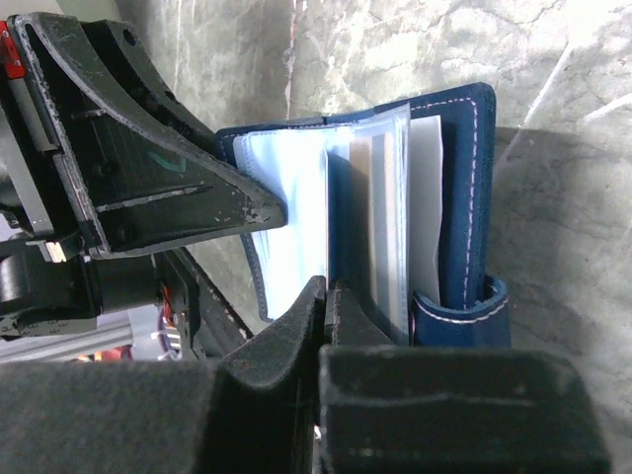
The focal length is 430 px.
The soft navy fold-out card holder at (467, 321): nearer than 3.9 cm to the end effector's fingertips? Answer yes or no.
no
